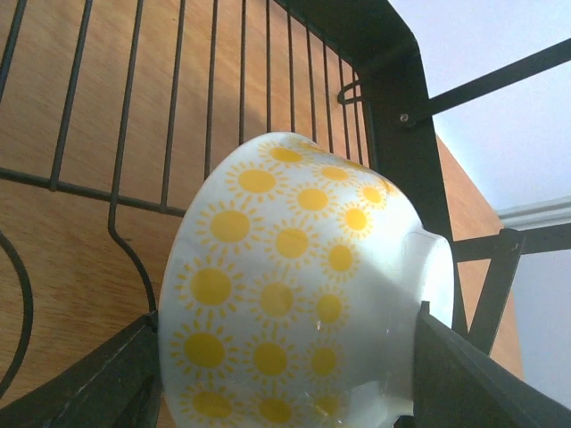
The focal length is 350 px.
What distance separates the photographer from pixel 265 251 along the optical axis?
8.6 centimetres

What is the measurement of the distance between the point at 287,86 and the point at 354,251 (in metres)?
0.18

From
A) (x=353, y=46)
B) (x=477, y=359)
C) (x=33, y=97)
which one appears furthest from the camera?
(x=353, y=46)

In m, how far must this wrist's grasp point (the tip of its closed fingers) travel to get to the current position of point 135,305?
0.07

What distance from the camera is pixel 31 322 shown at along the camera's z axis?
0.368 feet

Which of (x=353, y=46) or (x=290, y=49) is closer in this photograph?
(x=290, y=49)

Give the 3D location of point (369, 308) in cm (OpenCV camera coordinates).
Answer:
(2.1, 2.4, 8.6)

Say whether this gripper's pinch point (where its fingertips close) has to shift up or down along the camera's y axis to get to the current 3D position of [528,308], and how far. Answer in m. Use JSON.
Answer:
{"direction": "down", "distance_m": 0.117}

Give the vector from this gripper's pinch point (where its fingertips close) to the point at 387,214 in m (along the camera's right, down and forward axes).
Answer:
(0.029, -0.033, 0.005)

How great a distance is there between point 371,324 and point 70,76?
14.4cm

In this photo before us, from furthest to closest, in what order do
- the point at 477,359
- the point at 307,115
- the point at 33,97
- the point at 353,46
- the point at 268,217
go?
the point at 353,46
the point at 307,115
the point at 33,97
the point at 268,217
the point at 477,359

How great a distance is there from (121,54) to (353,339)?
0.506 feet

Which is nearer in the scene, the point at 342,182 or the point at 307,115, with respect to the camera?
the point at 342,182

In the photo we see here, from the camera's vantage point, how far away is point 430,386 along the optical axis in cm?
7.8

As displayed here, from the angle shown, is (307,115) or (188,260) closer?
(188,260)

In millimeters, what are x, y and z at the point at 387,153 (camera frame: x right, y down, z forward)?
(86, -48, 289)

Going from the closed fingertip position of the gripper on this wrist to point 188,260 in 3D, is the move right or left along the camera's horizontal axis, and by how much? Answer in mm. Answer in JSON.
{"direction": "left", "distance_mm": 23}

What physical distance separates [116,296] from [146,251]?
2.1 centimetres

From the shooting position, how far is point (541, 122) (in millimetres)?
425

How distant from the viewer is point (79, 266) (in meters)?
0.13

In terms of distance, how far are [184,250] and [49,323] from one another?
0.220ft

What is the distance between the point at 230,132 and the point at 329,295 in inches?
5.21

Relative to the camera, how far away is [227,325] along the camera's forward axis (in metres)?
0.08

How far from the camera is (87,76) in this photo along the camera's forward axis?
144mm

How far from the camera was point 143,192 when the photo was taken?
150 millimetres

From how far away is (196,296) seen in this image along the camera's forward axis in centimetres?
8.3

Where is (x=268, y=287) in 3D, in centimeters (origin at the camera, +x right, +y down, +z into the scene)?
(-0.3, 1.8, 8.4)
